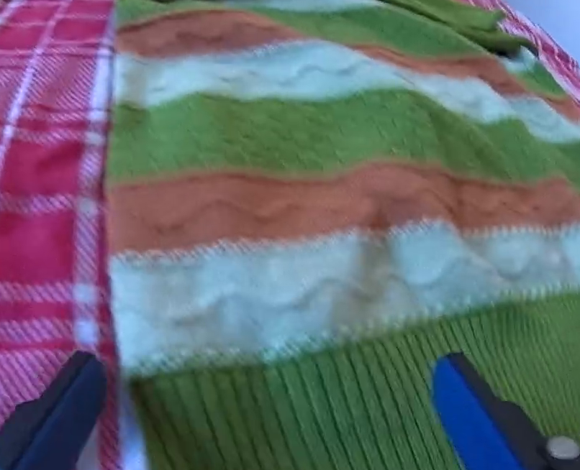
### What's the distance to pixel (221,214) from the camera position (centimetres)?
15.2 cm

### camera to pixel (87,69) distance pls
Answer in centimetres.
19.6 cm

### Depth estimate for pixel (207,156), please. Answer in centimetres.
16.7 cm

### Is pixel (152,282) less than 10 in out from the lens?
yes

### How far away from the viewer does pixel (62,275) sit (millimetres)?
129 mm

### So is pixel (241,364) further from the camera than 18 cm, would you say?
no

